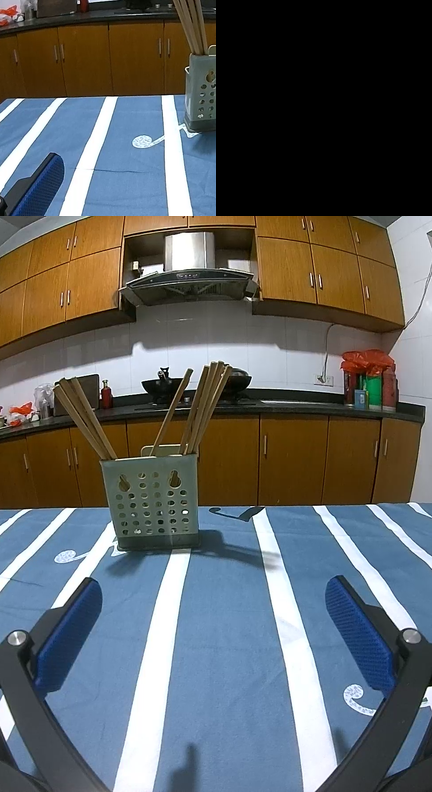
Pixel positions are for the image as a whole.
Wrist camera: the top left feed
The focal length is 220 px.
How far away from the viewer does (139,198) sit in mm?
269

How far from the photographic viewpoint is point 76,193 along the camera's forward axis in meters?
0.29

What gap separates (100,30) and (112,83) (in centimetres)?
40.6

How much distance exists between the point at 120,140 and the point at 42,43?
1.44 meters

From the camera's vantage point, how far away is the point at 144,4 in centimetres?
156.2

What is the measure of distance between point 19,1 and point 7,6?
0.561ft

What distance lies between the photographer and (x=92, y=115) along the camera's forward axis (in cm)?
47.8

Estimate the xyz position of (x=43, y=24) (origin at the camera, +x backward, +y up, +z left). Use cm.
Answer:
(-155.1, 60.3, 50.8)

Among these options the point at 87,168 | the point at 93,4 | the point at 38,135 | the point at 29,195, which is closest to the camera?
the point at 29,195

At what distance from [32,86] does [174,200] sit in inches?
68.00

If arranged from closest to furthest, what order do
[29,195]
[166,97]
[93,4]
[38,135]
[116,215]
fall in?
1. [29,195]
2. [116,215]
3. [38,135]
4. [166,97]
5. [93,4]

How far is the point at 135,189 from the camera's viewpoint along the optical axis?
0.28 metres

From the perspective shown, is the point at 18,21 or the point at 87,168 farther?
the point at 18,21

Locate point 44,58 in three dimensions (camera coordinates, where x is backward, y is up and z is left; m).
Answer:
(-1.665, 0.368, 0.508)

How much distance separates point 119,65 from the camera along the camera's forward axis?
1.58 metres

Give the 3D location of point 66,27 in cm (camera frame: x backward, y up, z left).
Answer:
(-152.5, 56.4, 31.7)

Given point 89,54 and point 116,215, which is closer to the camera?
point 116,215

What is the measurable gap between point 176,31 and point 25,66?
1201 millimetres

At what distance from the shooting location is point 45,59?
5.464ft

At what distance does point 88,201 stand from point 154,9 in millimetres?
1504

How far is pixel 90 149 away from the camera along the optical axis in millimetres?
374

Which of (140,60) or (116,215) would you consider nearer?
(116,215)

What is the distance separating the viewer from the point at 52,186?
107 millimetres
